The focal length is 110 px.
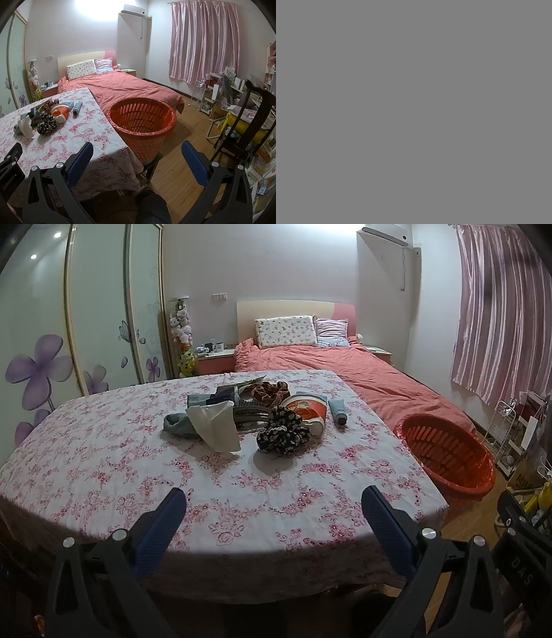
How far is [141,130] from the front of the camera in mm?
589

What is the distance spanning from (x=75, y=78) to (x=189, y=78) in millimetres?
2457

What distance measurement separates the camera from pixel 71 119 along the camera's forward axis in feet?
1.072

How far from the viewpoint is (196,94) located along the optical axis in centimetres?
215.9

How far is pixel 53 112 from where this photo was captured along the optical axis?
292 mm

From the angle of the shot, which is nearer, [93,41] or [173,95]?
[173,95]

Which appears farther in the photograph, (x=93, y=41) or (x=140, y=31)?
(x=140, y=31)

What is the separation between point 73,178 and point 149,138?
0.888 ft

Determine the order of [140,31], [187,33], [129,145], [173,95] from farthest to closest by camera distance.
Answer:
[140,31], [187,33], [173,95], [129,145]

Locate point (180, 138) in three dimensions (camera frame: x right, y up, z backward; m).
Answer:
(0.530, -0.329, -1.230)

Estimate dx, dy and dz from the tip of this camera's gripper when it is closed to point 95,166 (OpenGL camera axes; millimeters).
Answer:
(-100, -89, -79)

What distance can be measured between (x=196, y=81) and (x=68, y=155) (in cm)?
224.4

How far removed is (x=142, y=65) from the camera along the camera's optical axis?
3107 mm

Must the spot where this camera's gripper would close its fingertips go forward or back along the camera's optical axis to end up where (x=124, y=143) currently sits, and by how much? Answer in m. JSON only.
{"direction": "forward", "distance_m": 0.127}

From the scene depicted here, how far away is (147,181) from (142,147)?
588 millimetres

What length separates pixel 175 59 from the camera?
7.491ft

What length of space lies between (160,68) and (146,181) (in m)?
2.826

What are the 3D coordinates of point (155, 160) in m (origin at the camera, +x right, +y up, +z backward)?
(0.087, -0.253, -0.512)

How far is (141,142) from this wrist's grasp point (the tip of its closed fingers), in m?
0.203

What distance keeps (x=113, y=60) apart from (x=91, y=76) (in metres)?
0.834

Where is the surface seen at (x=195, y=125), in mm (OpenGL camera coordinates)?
(869, -209, -1450)

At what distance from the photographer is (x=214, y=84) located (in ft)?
4.820

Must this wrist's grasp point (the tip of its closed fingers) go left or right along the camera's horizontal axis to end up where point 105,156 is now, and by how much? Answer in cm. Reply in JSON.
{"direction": "left", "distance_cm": 7.5}

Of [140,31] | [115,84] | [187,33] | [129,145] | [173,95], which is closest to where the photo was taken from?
[129,145]

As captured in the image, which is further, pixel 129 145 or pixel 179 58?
pixel 179 58

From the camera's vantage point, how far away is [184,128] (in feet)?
4.585

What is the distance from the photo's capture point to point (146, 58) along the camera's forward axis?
3.076 meters
